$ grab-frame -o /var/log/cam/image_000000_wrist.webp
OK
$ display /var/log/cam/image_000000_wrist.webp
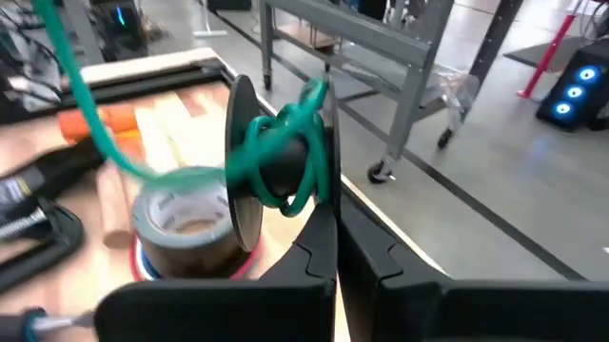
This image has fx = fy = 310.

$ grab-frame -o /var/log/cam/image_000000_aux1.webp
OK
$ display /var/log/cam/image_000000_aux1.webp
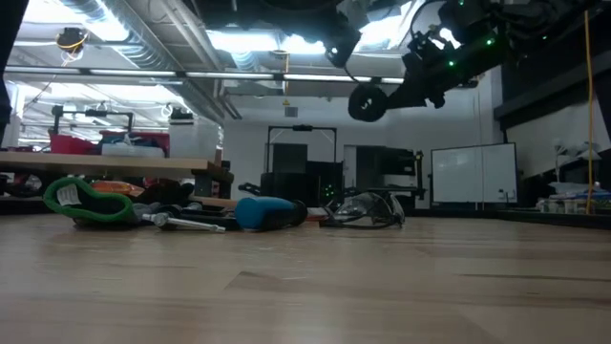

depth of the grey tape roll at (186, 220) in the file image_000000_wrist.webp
About 345 mm from the camera.

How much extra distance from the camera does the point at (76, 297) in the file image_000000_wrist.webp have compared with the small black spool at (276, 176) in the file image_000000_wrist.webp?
I'd say 175 mm.

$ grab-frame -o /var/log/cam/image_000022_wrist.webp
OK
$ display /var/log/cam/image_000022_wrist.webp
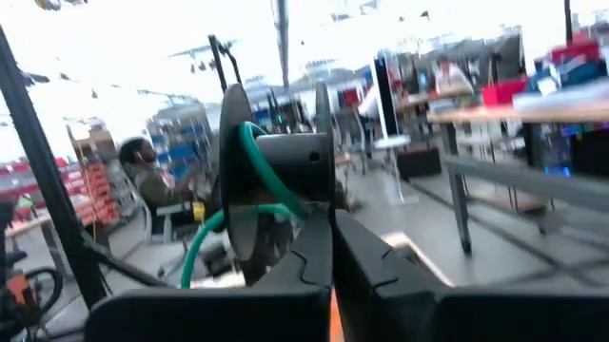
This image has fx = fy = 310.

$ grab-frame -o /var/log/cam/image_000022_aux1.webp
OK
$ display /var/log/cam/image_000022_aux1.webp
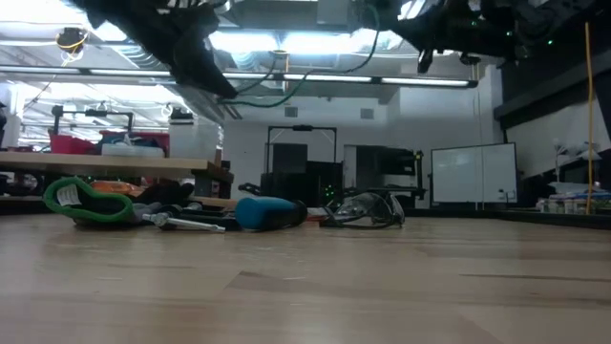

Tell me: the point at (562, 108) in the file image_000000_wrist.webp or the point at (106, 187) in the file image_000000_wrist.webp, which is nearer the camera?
The point at (106, 187) in the file image_000000_wrist.webp is closer.

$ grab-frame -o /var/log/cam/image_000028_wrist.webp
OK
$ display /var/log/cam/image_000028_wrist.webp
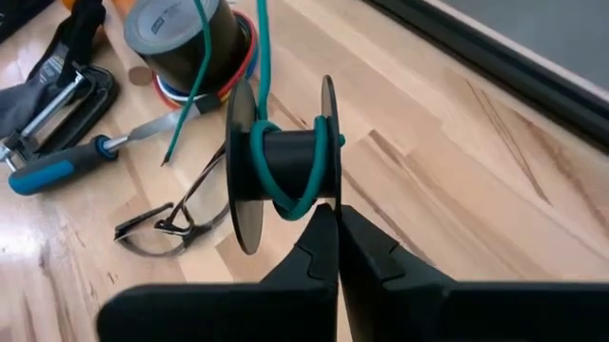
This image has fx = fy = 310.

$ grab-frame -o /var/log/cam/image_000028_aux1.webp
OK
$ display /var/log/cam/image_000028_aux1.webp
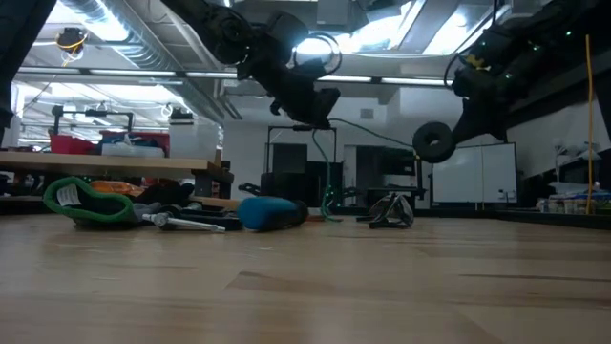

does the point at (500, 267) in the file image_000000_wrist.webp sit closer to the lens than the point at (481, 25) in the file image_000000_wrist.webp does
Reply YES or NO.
YES

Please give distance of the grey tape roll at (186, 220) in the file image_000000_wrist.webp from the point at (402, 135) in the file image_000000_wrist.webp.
That's roughly 1258 mm.

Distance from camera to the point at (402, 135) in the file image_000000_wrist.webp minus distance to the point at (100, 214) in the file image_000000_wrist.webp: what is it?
Just about 1061 mm.

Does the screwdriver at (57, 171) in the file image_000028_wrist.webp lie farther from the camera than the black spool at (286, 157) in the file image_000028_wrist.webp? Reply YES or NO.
YES

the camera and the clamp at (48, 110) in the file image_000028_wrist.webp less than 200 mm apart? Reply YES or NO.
NO

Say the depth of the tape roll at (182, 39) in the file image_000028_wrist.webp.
The camera is 278 mm from the tape roll at (182, 39) in the file image_000028_wrist.webp.

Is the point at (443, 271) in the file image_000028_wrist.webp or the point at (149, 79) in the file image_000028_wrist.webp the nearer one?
The point at (443, 271) in the file image_000028_wrist.webp.

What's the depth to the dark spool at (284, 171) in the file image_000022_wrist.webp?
Close to 123 mm.

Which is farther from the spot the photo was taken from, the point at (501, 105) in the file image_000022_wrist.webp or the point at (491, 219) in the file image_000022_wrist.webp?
The point at (491, 219) in the file image_000022_wrist.webp is more distant.

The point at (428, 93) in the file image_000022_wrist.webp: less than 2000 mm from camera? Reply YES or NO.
NO

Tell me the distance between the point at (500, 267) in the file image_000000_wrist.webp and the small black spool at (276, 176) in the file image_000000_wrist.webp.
I get 1498 mm.

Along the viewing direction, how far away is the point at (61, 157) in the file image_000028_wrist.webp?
That's 330 mm.

